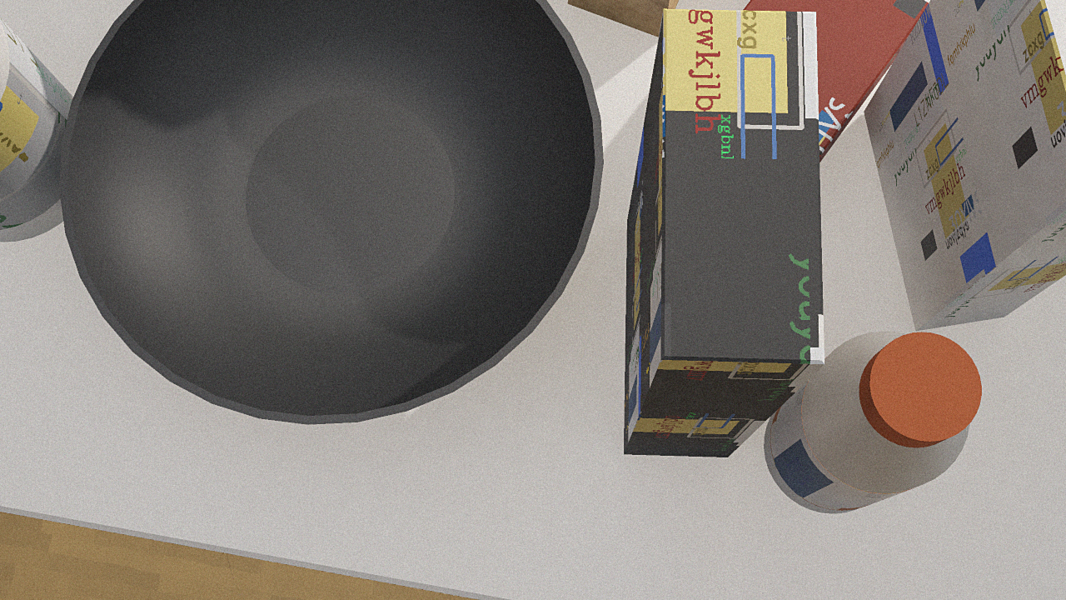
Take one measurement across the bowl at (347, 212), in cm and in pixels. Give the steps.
Actual size ≈ 18.6 cm
Opposite edges: (62, 212), (596, 212)
Apparent size = 596 - 62 = 534 px
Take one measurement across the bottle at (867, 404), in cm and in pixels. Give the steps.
Actual size ≈ 4.7 cm
Opposite edges: (844, 342), (900, 492)
Apparent size = sqrt((900 - 844)^2 + (492 - 342)^2) = 160 px
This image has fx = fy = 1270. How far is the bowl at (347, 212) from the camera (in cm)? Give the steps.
Depth = focal length * actual size / apparent size = 1270 * 18.6 / 534 = 44.2 cm
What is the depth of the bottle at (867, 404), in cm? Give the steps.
Depth = focal length * actual size / apparent size = 1270 * 4.7 / 160 = 37.3 cm
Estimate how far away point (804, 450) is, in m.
0.40
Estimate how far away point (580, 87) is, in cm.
45.3
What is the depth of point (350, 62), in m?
0.50
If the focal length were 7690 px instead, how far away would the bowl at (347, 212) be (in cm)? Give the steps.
Depth = focal length * actual size / apparent size = 7690 * 18.6 / 534 = 267.9 cm
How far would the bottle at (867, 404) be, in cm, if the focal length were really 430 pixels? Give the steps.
Depth = focal length * actual size / apparent size = 430 * 4.7 / 160 = 12.6 cm
